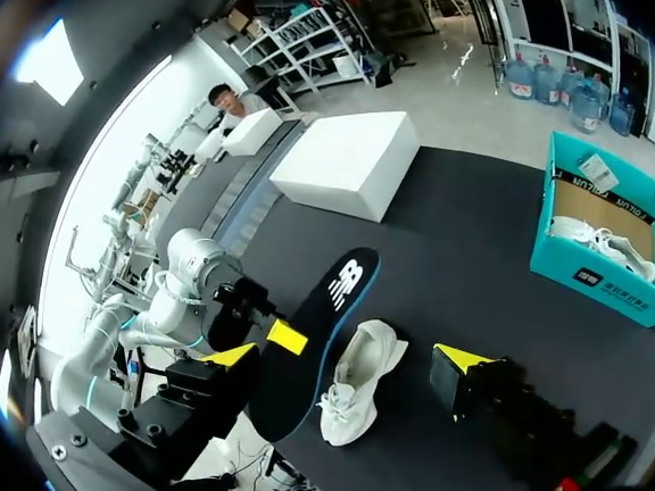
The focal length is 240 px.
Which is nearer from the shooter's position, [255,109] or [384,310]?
[384,310]

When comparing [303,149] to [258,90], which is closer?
[303,149]

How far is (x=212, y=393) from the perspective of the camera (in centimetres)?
6.6

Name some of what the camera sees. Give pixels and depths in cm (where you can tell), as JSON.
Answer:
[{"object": "teal shoebox", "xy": [620, 300]}, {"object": "insole", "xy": [318, 334], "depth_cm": 23.5}]

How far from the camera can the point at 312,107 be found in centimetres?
328.7

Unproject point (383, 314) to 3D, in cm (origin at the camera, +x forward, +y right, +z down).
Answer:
(49.9, 12.3, 15.1)

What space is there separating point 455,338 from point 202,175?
216.3 centimetres

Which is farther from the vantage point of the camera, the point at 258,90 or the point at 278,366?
the point at 258,90

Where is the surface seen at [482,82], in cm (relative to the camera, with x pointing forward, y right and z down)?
(176.3, 164.7, -186.8)

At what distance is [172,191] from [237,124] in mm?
2006

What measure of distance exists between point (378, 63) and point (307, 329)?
347.5cm

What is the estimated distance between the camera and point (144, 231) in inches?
130.56

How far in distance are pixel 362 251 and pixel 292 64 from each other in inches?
168.05

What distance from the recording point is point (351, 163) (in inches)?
22.51

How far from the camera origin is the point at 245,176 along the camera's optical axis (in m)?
1.265

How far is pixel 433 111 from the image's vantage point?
189.6cm

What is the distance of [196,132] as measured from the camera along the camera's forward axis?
3.137 m

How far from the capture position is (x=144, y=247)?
3.173 meters
